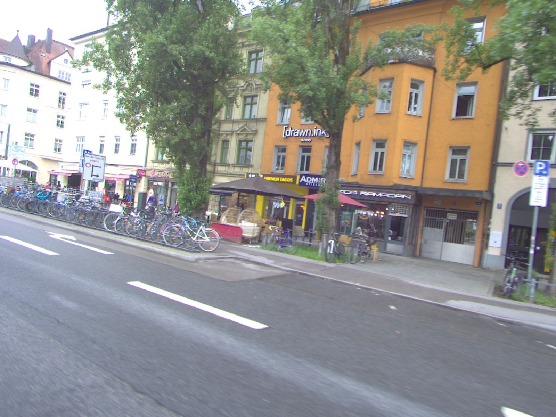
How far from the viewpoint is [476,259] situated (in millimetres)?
16953

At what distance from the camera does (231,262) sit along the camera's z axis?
10039 millimetres

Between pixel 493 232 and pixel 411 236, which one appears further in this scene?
pixel 411 236

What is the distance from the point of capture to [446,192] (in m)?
16.7

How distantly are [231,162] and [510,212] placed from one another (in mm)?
18933

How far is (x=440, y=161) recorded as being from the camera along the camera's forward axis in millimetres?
18322

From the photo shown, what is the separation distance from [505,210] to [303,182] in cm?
1101

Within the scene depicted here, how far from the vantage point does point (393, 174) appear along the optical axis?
1826 cm

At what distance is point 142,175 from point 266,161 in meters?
13.8

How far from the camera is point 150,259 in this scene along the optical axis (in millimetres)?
9162

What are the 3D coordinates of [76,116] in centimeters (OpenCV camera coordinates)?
(-2294, -1010, 4111)

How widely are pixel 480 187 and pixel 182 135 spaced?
15.0 m

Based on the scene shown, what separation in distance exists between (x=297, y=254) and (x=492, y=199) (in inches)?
428

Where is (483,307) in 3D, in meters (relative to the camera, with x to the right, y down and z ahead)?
(4.84, 2.24, 7.73)

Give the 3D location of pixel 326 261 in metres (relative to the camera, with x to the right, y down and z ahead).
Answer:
(1.71, 1.79, 11.91)

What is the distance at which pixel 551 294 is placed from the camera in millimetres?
9524

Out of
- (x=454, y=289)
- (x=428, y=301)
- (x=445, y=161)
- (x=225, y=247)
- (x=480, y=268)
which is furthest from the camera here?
(x=445, y=161)

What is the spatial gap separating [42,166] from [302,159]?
52.0 m

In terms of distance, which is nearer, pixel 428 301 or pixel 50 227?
pixel 428 301

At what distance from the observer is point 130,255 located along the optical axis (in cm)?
930

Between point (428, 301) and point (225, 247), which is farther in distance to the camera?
point (225, 247)

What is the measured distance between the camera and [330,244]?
12231 mm

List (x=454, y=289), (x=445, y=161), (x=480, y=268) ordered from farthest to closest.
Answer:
(x=445, y=161)
(x=480, y=268)
(x=454, y=289)
